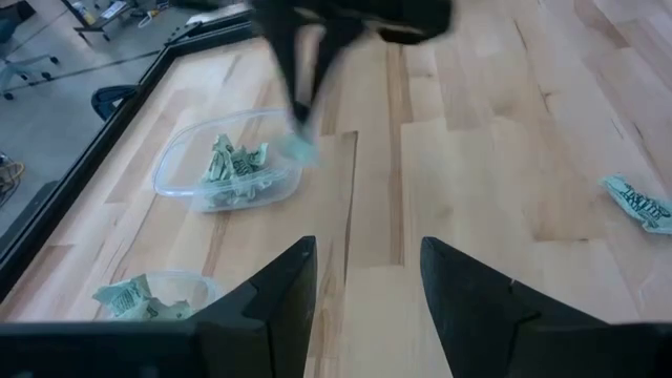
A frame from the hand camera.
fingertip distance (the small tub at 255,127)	332 millimetres
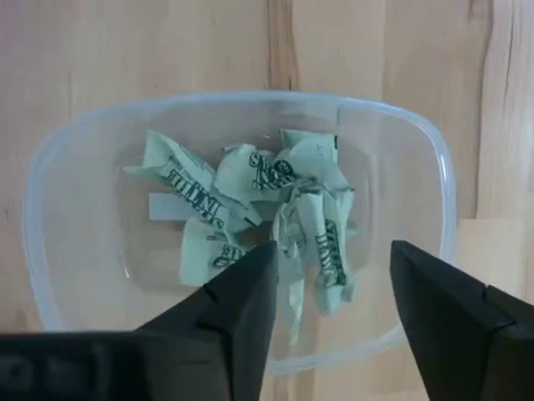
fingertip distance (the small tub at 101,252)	111 millimetres
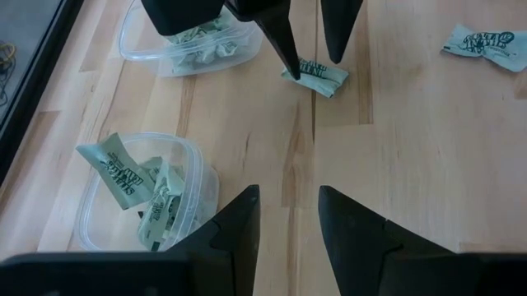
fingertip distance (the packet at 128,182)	130 millimetres
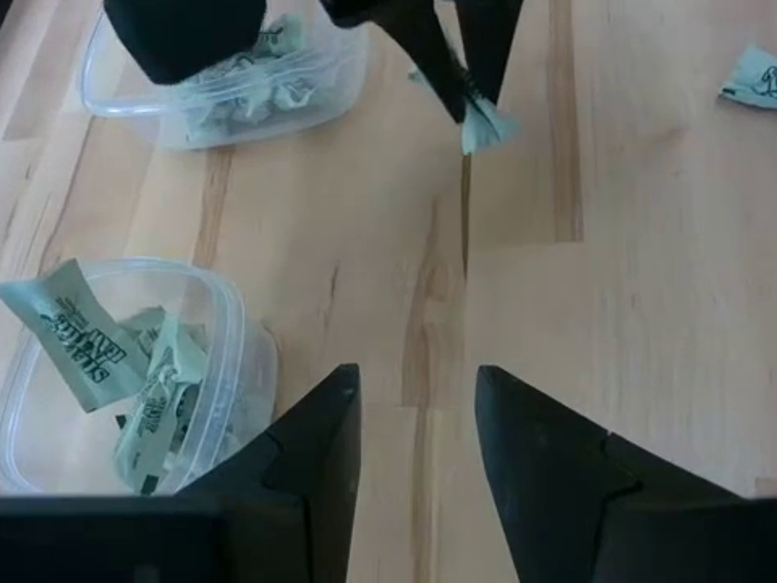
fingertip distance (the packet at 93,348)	130 millimetres
